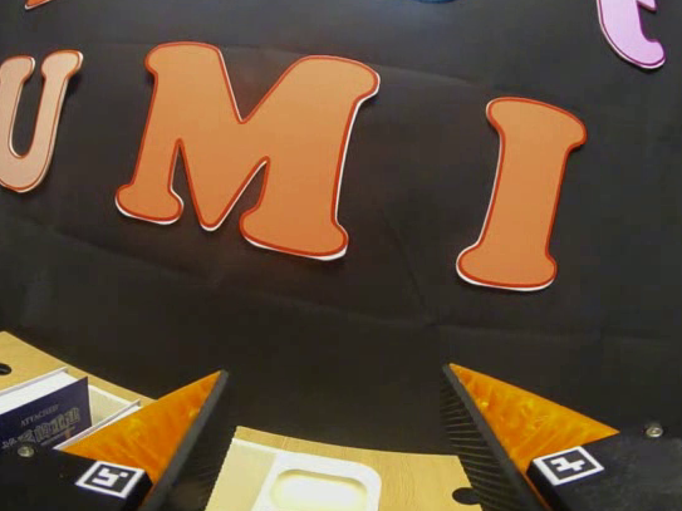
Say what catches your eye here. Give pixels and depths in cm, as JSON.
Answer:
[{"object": "blue book", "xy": [24, 408], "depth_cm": 24.4}]

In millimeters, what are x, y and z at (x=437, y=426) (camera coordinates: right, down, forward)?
(163, 329, 611)

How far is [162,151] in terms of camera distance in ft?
1.75

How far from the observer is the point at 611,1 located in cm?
45.0

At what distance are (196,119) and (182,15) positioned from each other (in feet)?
0.72

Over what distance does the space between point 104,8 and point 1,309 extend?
2.469ft

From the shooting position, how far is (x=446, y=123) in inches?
19.58

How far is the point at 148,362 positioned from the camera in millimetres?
637

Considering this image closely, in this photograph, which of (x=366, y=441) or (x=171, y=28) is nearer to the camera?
(x=171, y=28)

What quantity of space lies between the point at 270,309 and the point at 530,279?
0.38 metres

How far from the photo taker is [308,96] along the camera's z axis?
50.0cm

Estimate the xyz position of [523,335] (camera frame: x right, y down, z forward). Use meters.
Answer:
(0.272, 0.143, 0.553)

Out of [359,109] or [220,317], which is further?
[220,317]

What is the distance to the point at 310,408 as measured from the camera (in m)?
0.62

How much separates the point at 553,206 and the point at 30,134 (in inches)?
35.34

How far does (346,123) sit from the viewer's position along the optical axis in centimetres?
50.3

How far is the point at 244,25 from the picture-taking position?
1.628ft
